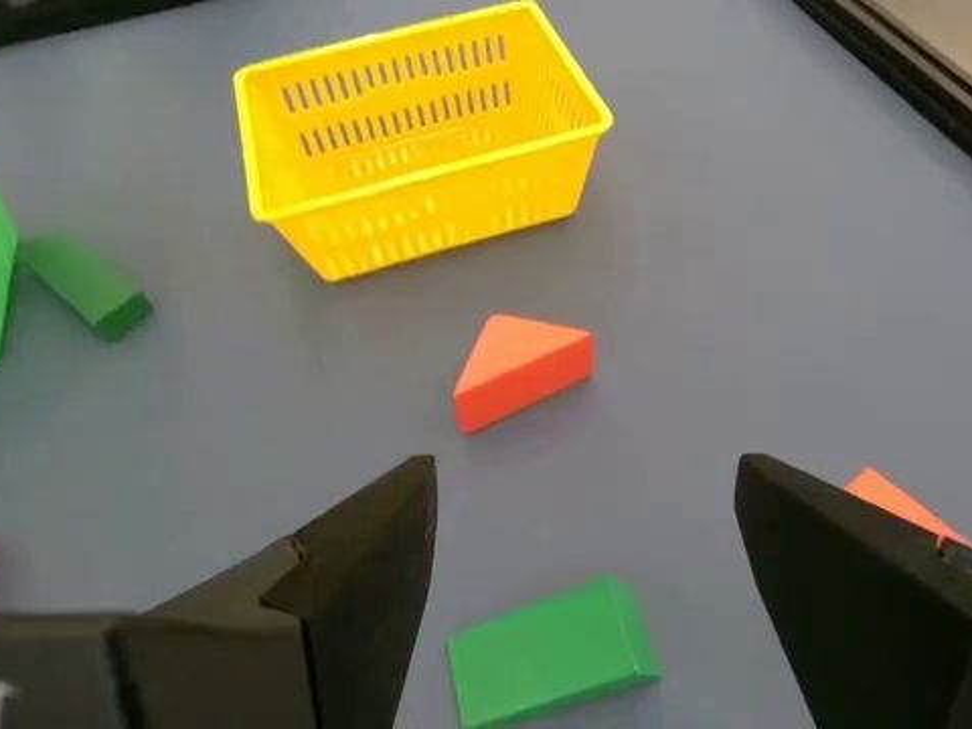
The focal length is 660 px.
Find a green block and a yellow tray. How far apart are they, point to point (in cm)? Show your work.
Green block: at (557, 655), depth ≈ 19.9 cm
Yellow tray: at (424, 128), depth ≈ 35.2 cm
Gap across the image ≈ 22.5 cm
Depth gap = 35.2 − 19.9 = 15.3 cm
Total distance = √(gap across the image² + depth gap²) = √(22.5² + 15.3²) = 27.2 cm
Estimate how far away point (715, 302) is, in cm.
28.6
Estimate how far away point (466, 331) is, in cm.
28.6
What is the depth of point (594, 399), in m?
0.263
